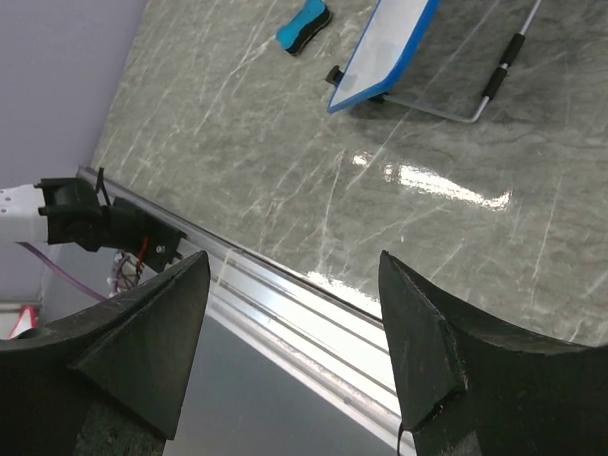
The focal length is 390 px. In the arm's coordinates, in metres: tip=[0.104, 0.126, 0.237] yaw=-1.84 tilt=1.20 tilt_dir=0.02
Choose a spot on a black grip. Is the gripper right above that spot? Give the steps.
Black grip: pixel (516, 41)
Spot straight below the gripper: (467, 287)
Error right in the picture ≈ 0.060 m
Error up in the picture ≈ 0.210 m
Picture right, in the arm's axes = (cos(yaw), sin(yaw)) = (cos(-1.84), sin(-1.84)) = (-0.266, -0.964)
Picture up, in the arm's axes = (-sin(yaw), cos(yaw)) = (0.964, -0.266)
Move = error right × picture right + error up × picture up = 0.060 × (-0.266, -0.964) + 0.210 × (0.964, -0.266) = (0.186, -0.114) m
Target = tip + move = (0.104, 0.126) + (0.186, -0.114) = (0.290, 0.012) m
Length of the move = √(0.186² + (-0.114)²) = 0.218 m
Lined up (within 0.02 m)? 0.218 ≥ 0.02, so no
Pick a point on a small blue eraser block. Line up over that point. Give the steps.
Small blue eraser block: pixel (314, 16)
Spot straight below the gripper: (467, 287)
Error right in the picture ≈ -0.144 m
Error up in the picture ≈ 0.323 m
Picture right, in the arm's axes = (cos(yaw), sin(yaw)) = (cos(-1.84), sin(-1.84)) = (-0.266, -0.964)
Picture up, in the arm's axes = (-sin(yaw), cos(yaw)) = (0.964, -0.266)
Move = error right × picture right + error up × picture up = -0.144 × (-0.266, -0.964) + 0.323 × (0.964, -0.266) = (0.350, 0.053) m
Target = tip + move = (0.104, 0.126) + (0.350, 0.053) = (0.454, 0.179) m
Length of the move = √(0.350² + 0.053²) = 0.354 m
Already lined up (within 0.02 m)? 0.354 ≥ 0.02, so no
